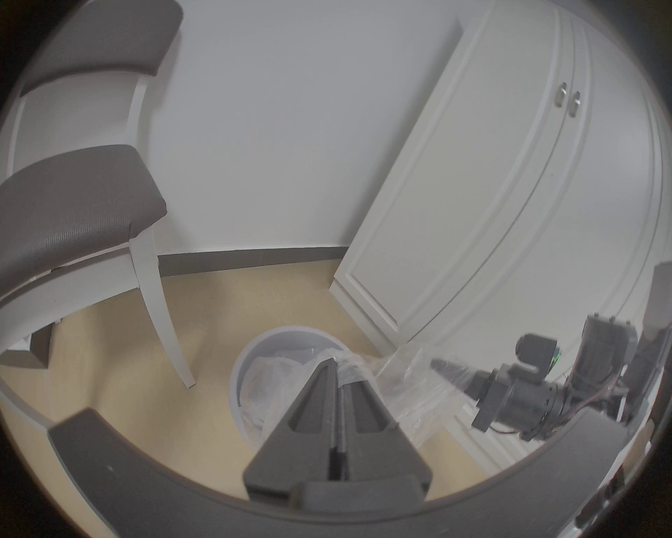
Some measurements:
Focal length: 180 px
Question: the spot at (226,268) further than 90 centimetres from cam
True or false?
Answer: false

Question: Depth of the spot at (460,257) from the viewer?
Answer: roughly 43.6 centimetres

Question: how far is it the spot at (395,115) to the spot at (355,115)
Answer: roughly 23.1 centimetres

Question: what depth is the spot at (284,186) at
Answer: roughly 59.1 centimetres

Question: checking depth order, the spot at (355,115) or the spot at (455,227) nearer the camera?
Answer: the spot at (455,227)

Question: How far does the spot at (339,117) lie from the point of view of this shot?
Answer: roughly 51.1 centimetres

